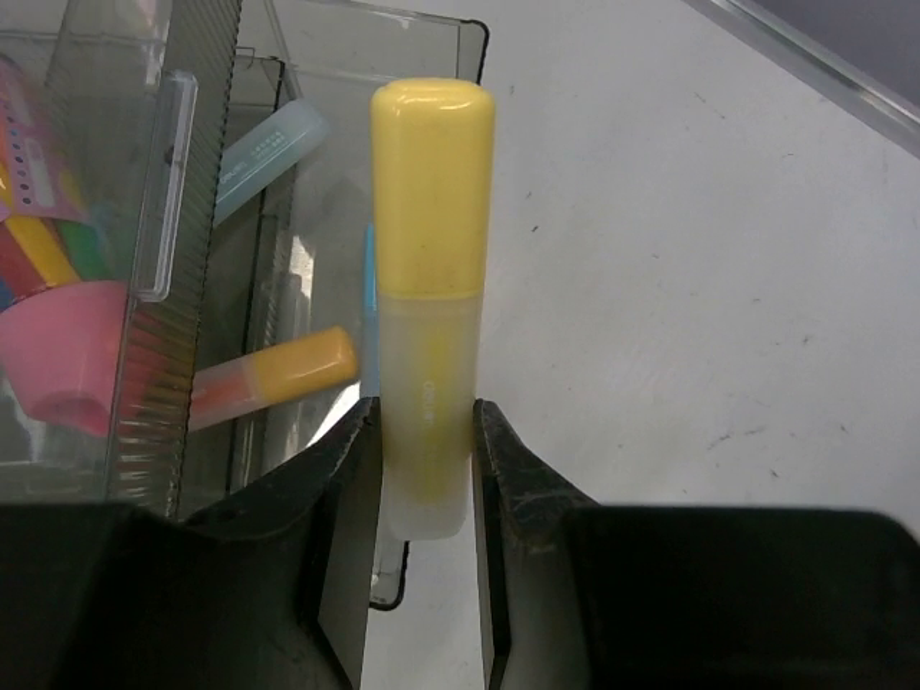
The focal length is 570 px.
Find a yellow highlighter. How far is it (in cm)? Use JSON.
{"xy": [429, 288], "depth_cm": 11.7}
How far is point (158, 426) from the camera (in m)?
0.184
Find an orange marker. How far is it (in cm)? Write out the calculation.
Position in the image: (281, 371)
Edges: (260, 351), (277, 404)
Apparent size = sqrt((277 - 260)^2 + (404 - 351)^2) = 56 px
Physical size ≈ 2.4 cm
Depth = focal length * physical size / apparent size = 570 * 2.4 / 56 = 24.4 cm
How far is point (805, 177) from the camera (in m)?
0.350
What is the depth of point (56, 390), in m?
0.158
